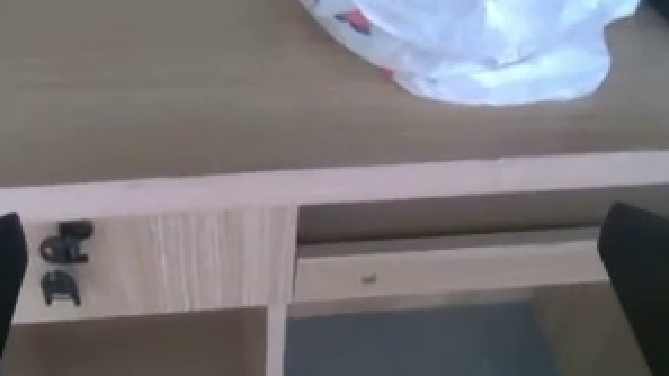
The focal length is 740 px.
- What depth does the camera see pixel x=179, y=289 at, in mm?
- Roughly 514 millimetres.
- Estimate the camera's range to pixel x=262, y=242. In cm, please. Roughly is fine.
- Roughly 50 centimetres.
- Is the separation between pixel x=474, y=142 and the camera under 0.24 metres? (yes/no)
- No.
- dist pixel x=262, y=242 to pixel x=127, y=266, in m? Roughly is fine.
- Roughly 0.09 metres.
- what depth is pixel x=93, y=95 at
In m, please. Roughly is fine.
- Roughly 0.48 metres.
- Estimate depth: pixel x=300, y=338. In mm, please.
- Roughly 1157 millimetres.
